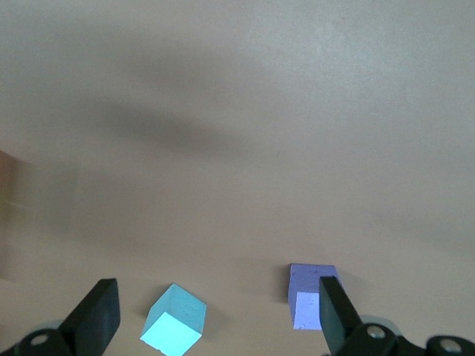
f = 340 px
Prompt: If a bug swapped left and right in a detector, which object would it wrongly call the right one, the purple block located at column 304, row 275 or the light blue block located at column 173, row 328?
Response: the light blue block

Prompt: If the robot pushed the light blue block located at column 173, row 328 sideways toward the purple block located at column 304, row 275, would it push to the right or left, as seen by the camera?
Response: right

